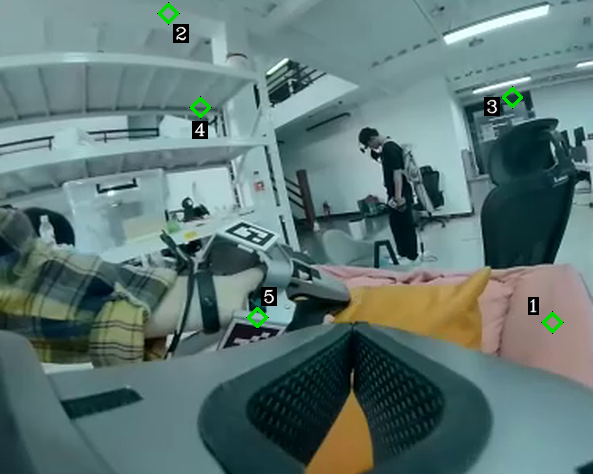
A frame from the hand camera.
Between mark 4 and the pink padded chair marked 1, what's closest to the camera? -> the pink padded chair marked 1
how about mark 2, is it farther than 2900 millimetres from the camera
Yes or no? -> no
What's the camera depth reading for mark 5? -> 245 millimetres
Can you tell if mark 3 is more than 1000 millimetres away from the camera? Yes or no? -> yes
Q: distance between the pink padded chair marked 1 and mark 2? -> 2500 millimetres
